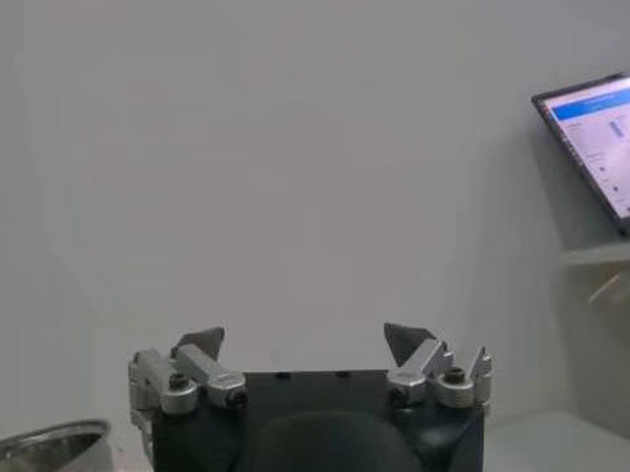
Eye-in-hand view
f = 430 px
distance camera the point at 624,32
Use centimeters. Tell me briefly.
About 69.8 cm.
Tell me the distance between the camera and the point at 554,348. Use centimeters. Tell me briefly.
Approximately 63.4 cm.
The point at 172,249 is how far from the camera, in centimeters? Tell me briefly.
It's roughly 62.3 cm from the lens.
Between the point at 608,259 and the point at 73,245, how much farther out is the latter, in centimeters? Tell me briefly.
About 8.3 cm.
Can you tell how far the point at 385,134 is from the camera, in centimeters? Tell me briefly.
It's about 64.6 cm away.
How much is the distance from the point at 624,32 to the point at 608,259, in centimeters? Tell me briefly.
roughly 41.4 cm
Depth of the point at 316,184 from the viewer, in centimeters? Tell me briefly.
About 63.3 cm from the camera.
Find the distance between the point at 554,348 and the point at 316,184. Use centimeters. Tell me briefly.
42.5 cm or so.
